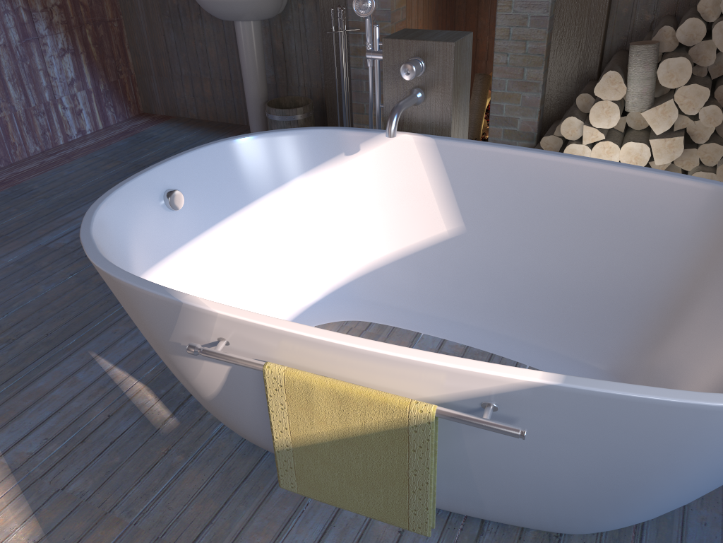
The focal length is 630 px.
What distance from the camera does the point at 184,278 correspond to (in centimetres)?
206

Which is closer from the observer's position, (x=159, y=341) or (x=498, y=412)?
(x=498, y=412)

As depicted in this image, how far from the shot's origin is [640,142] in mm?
2896

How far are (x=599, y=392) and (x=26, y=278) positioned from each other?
2520 mm

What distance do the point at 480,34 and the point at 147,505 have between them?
4.05 meters

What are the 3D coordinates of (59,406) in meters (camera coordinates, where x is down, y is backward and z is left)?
(0.43, -2.02, 0.98)

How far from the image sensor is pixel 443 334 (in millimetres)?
2264

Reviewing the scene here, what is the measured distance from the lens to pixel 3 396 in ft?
6.80

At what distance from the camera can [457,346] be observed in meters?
2.21

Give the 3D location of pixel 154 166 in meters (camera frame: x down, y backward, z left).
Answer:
(-0.34, -2.02, 0.67)

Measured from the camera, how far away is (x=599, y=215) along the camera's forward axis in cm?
194

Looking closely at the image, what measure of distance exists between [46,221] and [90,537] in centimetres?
210

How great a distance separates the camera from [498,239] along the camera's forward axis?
2.14m

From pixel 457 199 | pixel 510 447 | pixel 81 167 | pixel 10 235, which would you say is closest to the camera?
pixel 510 447

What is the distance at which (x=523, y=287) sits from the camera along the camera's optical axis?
2134mm

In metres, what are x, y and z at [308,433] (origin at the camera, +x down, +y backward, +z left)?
(0.34, -1.31, 0.11)

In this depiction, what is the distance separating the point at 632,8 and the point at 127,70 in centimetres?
348

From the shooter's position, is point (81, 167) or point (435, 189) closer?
point (435, 189)

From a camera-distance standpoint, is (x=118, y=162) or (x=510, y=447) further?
(x=118, y=162)

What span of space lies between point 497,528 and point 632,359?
728 millimetres

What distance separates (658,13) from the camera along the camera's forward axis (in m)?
3.04

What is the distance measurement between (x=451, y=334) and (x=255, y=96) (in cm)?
246

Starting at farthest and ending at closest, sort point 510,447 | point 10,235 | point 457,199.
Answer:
point 10,235, point 457,199, point 510,447
